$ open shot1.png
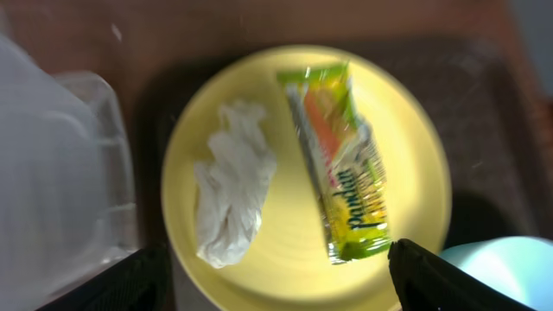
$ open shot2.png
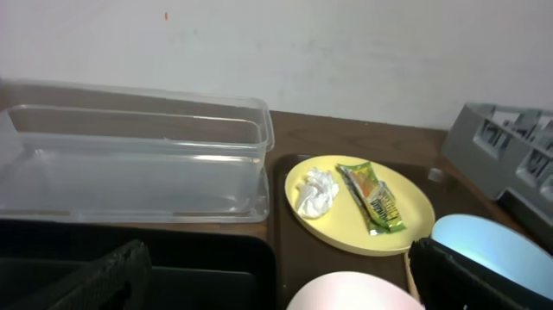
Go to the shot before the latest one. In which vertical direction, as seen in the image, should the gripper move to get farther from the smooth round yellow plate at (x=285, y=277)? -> up
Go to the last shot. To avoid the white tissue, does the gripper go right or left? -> left
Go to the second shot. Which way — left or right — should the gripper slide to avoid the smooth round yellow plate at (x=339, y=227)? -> left
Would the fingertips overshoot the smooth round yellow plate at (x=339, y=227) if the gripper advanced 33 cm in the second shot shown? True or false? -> true
